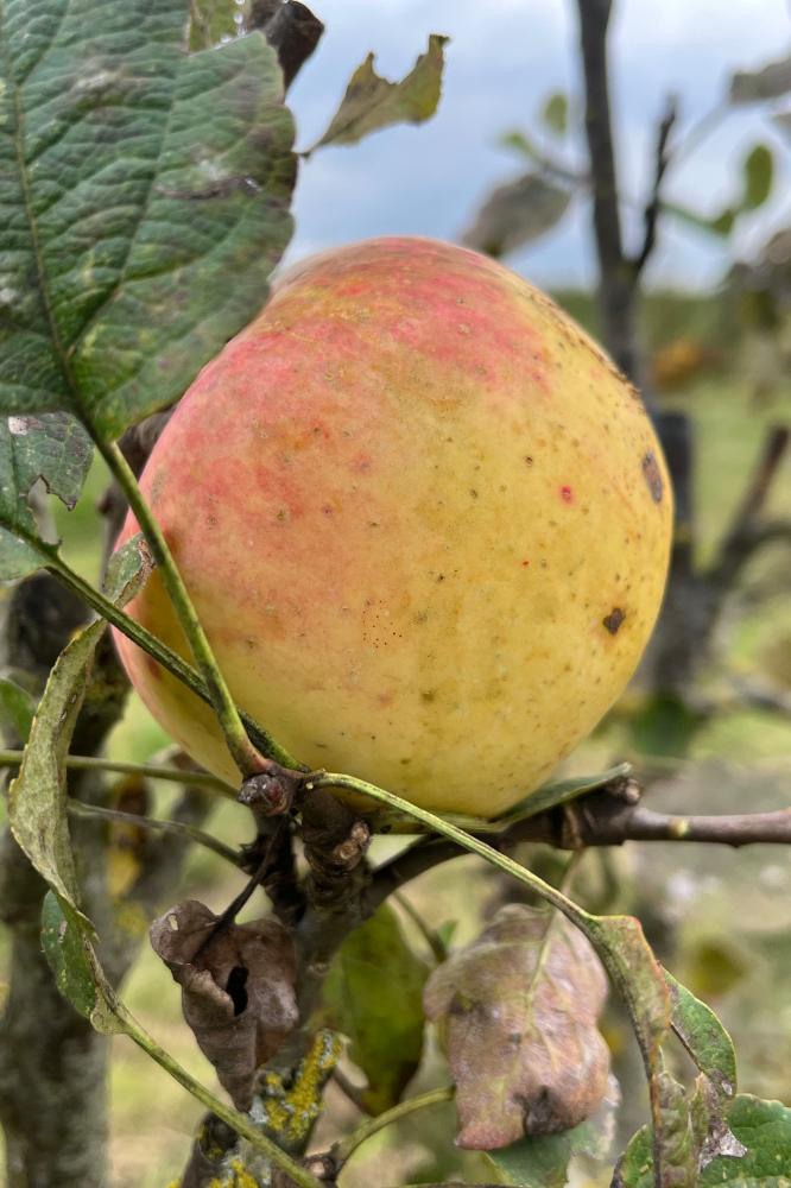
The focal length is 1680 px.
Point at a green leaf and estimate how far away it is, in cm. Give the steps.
Pixel: (49, 768)
Opposite edges: (39, 872), (80, 632)
Span in the image = sqrt((80 - 39)^2 + (872 - 632)^2) = 243 px
Real span: about 2.9 cm
Depth = focal length * real span / span in the image = 1680 * 2.9 / 243 = 20.0 cm
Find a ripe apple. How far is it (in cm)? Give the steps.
Pixel: (411, 528)
Opposite edges: (402, 238), (416, 803)
Span in the image = sqrt((416 - 402)^2 + (803 - 238)^2) = 565 px
Real span: about 7.4 cm
Depth = focal length * real span / span in the image = 1680 * 7.4 / 565 = 22.0 cm
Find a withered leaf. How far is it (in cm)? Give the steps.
Pixel: (523, 1028)
Opposite edges: (513, 1142), (525, 907)
Span in the image = sqrt((525 - 513)^2 + (1142 - 907)^2) = 235 px
Real span: about 3.4 cm
Depth = focal length * real span / span in the image = 1680 * 3.4 / 235 = 24.3 cm
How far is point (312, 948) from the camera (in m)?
0.244
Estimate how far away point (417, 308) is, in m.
0.227
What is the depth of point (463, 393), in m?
0.220
